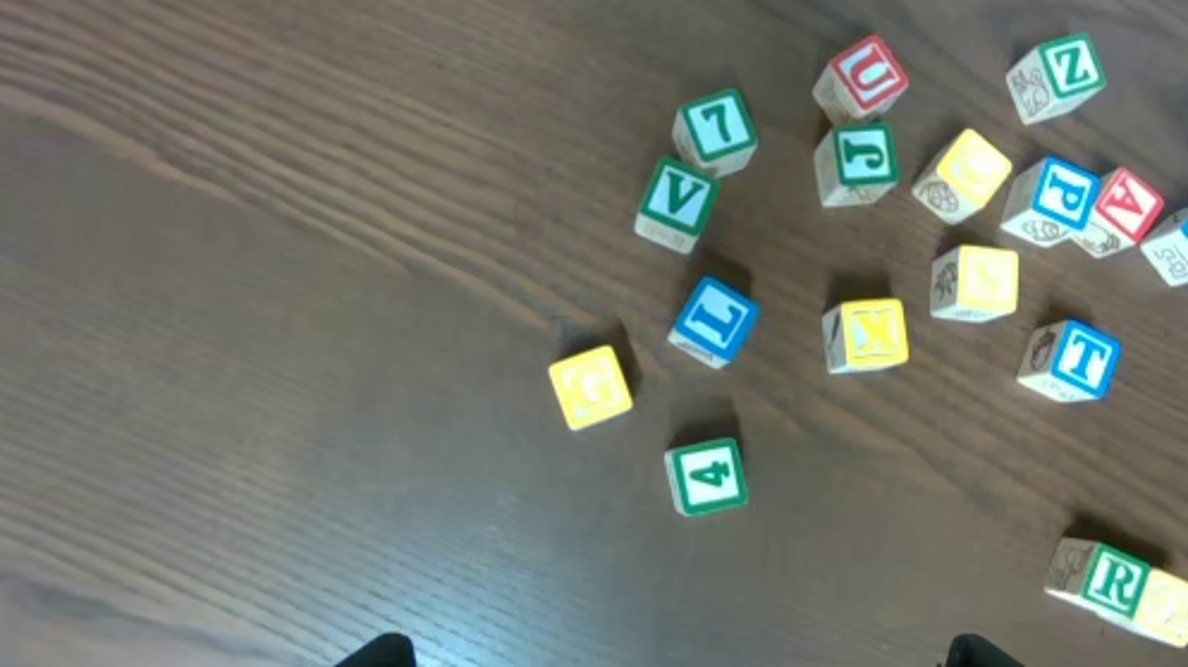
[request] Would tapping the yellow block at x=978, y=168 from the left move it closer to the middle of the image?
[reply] no
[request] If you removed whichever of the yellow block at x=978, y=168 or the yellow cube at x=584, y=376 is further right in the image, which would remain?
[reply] the yellow cube
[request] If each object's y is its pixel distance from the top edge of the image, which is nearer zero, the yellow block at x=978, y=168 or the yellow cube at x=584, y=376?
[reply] the yellow block
